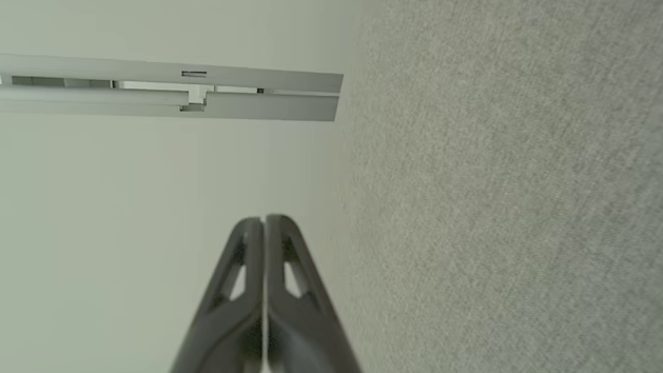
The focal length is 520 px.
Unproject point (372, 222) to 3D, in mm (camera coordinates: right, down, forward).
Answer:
(25, 24, 346)

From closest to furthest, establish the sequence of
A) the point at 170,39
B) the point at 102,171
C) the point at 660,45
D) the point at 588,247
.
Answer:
the point at 660,45 < the point at 588,247 < the point at 170,39 < the point at 102,171

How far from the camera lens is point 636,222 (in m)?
0.166

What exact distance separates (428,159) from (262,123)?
543 mm

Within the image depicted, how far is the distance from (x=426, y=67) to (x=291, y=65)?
495mm

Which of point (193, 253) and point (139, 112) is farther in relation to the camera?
point (193, 253)

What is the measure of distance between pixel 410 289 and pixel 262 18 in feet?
1.722

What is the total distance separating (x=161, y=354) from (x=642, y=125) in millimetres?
993

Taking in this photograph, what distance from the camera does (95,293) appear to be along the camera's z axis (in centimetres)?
88.6

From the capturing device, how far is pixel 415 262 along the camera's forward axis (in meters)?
0.284

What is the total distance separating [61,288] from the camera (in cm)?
86.5

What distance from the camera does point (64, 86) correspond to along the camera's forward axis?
2.279 ft

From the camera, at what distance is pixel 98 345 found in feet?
3.124

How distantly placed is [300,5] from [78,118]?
358mm

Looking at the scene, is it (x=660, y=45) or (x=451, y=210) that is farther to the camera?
(x=451, y=210)

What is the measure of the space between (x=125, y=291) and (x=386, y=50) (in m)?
0.747

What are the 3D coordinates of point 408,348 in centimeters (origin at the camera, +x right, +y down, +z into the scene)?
(4.0, 8.8, 29.1)

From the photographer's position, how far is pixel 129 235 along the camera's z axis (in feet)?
2.756

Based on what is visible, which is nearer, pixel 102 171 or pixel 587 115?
pixel 587 115

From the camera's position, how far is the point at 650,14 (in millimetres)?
162

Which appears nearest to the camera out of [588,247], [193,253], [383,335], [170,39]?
[588,247]

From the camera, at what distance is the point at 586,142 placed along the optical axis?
0.599ft

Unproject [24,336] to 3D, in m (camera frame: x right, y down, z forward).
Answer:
(-0.579, 0.287, 0.903)
